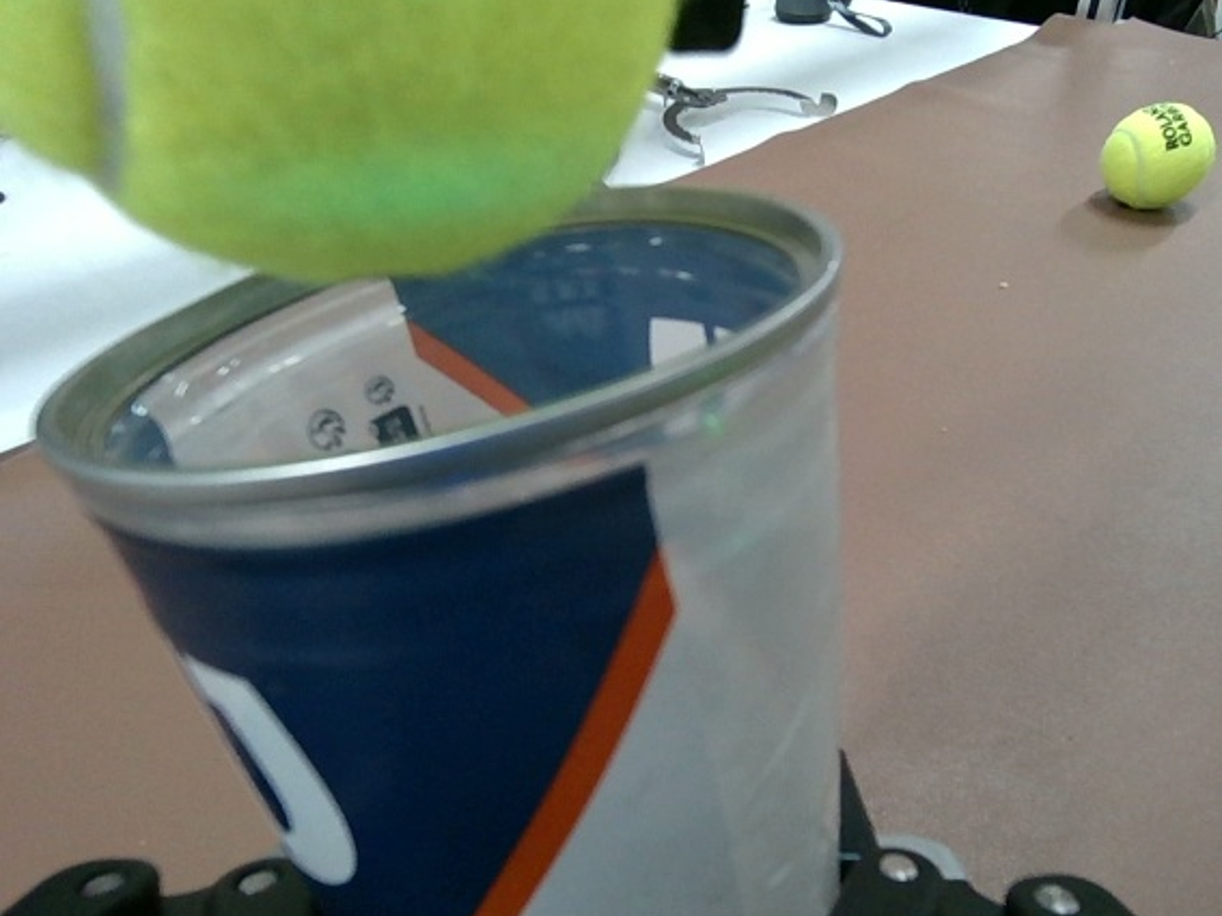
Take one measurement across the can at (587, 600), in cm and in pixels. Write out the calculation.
Actual span: about 6.4 cm
Opposite edges: (145, 600), (837, 600)
Span in pixels = 837 - 145 = 692 px
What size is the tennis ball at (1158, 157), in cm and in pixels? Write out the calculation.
Actual span: about 6.6 cm
Opposite edges: (1122, 121), (1190, 189)
Span in pixels = sqrt((1190 - 1122)^2 + (189 - 121)^2) = 96 px
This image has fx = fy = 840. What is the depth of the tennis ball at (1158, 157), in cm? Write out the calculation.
Distance from the camera = focal length * actual span / span in pixels = 840 * 6.6 / 96 = 57.8 cm
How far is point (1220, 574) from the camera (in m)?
0.328
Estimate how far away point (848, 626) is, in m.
0.314
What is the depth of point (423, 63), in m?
0.071
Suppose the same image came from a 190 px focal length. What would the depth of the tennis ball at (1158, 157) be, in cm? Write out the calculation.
Distance from the camera = focal length * actual span / span in pixels = 190 * 6.6 / 96 = 13.1 cm
